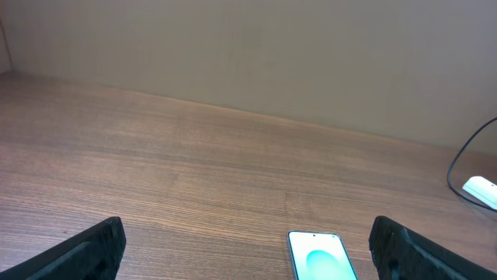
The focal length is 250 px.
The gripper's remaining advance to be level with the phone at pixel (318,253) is 14 cm.
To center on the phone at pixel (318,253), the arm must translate right.
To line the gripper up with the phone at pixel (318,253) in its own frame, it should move 8 cm to the right and 18 cm down.
